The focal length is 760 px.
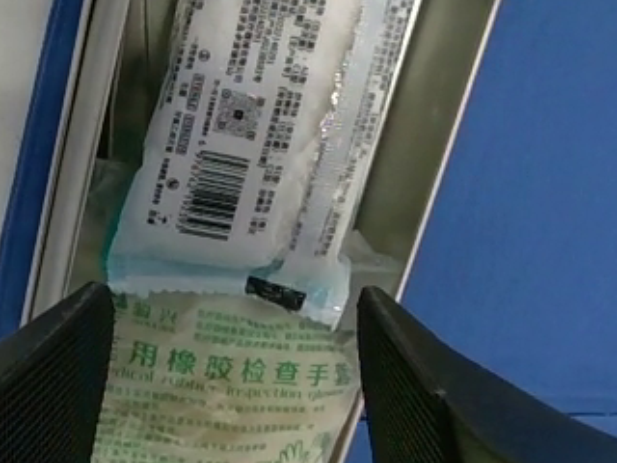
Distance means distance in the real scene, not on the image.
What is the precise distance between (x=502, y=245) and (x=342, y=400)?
83mm

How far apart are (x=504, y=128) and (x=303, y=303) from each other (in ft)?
0.291

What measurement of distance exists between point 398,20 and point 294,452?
0.351ft

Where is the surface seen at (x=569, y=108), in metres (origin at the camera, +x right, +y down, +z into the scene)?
(0.080, -0.038, 0.237)

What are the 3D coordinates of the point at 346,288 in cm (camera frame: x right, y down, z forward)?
(0.9, 1.4, 19.0)

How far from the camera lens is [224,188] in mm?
160

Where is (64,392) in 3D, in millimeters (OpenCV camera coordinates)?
(-37, 25, 114)

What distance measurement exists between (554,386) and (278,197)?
170 mm

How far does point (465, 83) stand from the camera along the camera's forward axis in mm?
189

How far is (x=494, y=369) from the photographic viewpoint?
0.885 ft

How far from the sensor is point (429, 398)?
0.091 metres

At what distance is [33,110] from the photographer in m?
0.162

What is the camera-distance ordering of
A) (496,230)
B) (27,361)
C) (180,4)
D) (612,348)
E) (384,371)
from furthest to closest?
(612,348), (496,230), (180,4), (384,371), (27,361)

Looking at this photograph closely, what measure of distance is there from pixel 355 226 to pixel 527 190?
70mm

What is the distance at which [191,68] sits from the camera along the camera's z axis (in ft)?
0.490

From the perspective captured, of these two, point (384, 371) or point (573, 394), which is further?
point (573, 394)

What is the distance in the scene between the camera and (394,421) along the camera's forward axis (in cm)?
11.3

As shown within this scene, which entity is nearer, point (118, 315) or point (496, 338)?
point (118, 315)

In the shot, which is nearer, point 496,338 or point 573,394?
point 496,338

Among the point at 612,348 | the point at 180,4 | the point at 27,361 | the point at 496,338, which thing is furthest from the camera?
the point at 612,348

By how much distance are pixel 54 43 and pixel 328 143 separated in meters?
0.063

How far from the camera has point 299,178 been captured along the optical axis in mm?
167

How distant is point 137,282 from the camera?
0.531 feet
